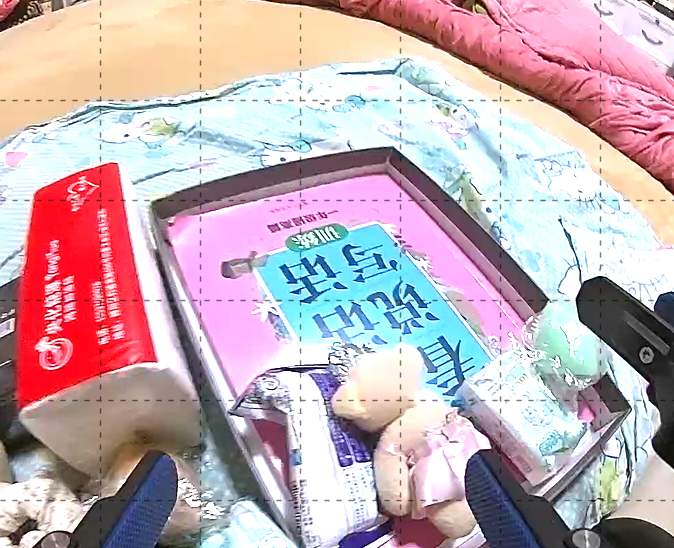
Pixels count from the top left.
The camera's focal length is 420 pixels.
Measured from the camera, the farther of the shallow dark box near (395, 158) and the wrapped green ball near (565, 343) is the shallow dark box.
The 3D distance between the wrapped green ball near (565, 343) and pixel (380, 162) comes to 23.6 centimeters.
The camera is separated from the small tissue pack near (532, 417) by 20.6 centimeters.
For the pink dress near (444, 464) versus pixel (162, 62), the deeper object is pixel (162, 62).
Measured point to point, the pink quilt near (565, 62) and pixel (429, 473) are 73.4 centimeters apart.
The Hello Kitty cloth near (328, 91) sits 52.3 centimeters from the camera.
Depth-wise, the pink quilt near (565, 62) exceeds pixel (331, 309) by 31.7 centimeters.
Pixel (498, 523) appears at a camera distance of 8.3 centimeters.
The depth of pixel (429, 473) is 17.0 centimeters.
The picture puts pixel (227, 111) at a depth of 47.2 centimeters.
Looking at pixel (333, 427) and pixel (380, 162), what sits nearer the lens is pixel (333, 427).
